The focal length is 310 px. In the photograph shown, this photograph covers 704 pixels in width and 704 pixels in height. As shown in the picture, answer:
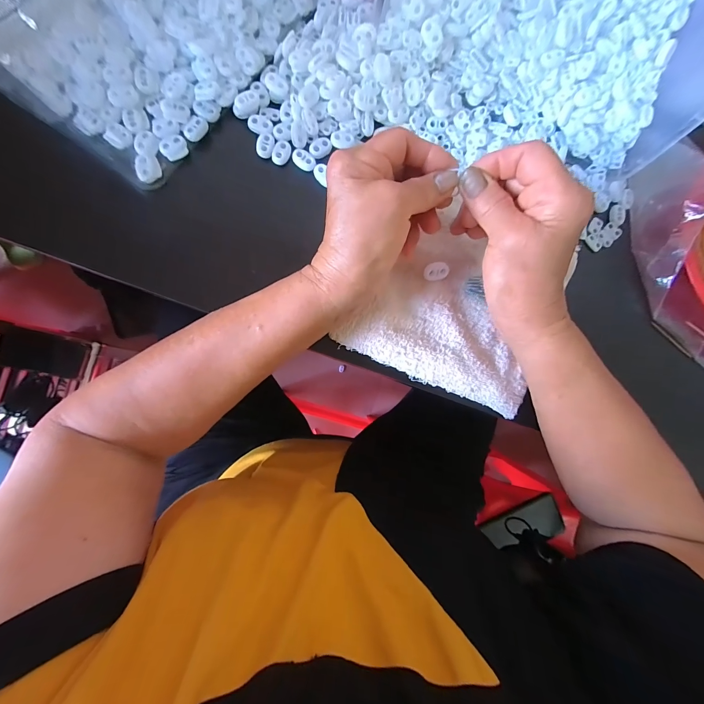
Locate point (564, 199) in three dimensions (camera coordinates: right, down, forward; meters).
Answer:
(0.125, -0.090, 0.180)

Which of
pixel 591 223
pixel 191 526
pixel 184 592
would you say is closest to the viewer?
pixel 184 592

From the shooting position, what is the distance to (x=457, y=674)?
0.542ft

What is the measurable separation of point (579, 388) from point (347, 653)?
227 mm

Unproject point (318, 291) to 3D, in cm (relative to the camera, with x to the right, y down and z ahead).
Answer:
(-2.3, -4.1, 20.8)

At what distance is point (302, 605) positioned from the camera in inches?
7.07

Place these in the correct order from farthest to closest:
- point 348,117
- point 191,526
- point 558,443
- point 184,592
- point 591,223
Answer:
point 591,223
point 348,117
point 558,443
point 191,526
point 184,592

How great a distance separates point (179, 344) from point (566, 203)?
265 mm

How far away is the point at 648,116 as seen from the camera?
29.9 centimetres

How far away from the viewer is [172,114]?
26.5 centimetres

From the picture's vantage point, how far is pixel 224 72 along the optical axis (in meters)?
0.271

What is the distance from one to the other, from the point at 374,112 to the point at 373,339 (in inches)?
8.56

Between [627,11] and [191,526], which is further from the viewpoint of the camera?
[627,11]

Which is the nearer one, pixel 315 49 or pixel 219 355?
pixel 219 355

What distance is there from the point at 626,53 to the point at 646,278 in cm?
21.6

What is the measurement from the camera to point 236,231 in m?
0.326

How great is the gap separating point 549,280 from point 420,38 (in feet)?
0.847

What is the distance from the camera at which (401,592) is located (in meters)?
0.200

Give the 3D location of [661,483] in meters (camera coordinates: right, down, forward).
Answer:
(0.233, 0.099, 0.230)

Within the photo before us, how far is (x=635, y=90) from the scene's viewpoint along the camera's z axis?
29.9 cm

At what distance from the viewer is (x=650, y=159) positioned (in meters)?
0.299

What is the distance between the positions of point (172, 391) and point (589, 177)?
1.460ft

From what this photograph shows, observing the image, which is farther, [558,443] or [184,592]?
[558,443]
